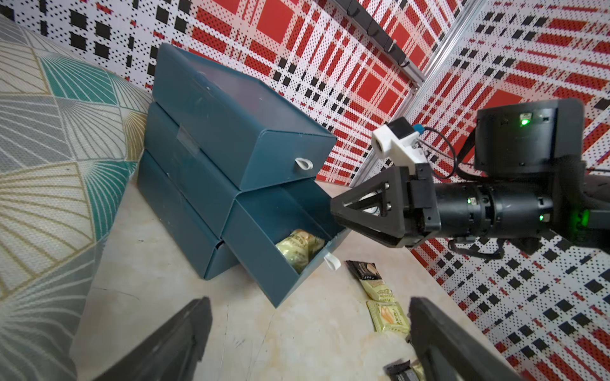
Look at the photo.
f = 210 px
Prompt: Could you tell me the side and height adjustment to line the gripper up with the drawer at x=248, y=129? Answer in cm.
Response: The offset is 5.9 cm left and 4.1 cm up.

Prompt: How far is the fingertip position from the small pale yellow packet at x=390, y=320? Answer in cm.
Response: I'd put it at 38.9 cm.

Prompt: After going 10 cm forward, am I still short of the drawer at x=248, y=129? Reply YES or NO.
Response: YES

